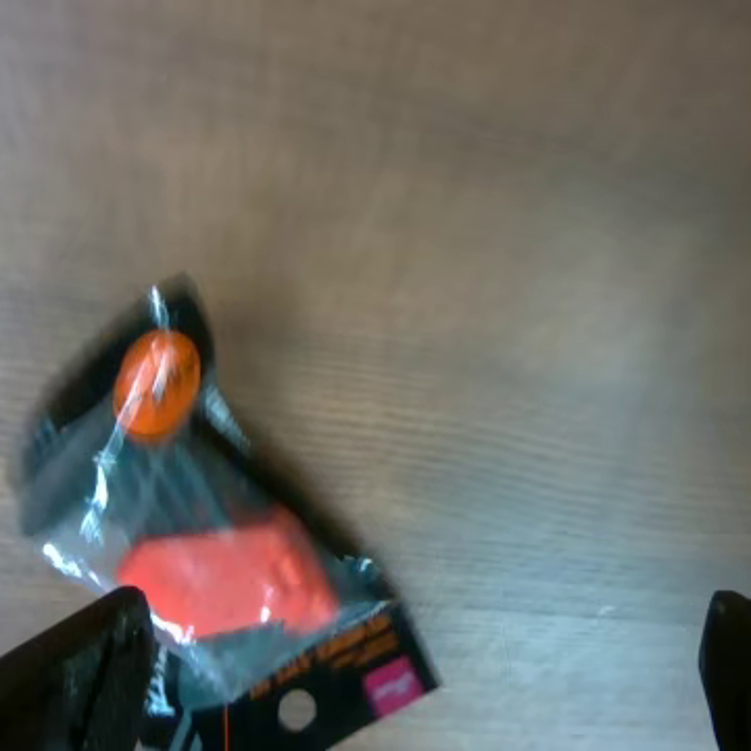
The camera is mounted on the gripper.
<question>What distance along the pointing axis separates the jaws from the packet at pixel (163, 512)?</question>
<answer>49 millimetres</answer>
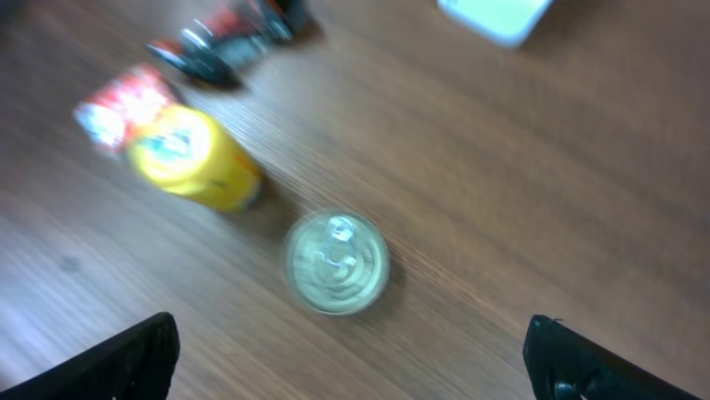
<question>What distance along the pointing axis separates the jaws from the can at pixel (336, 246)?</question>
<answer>156 millimetres</answer>
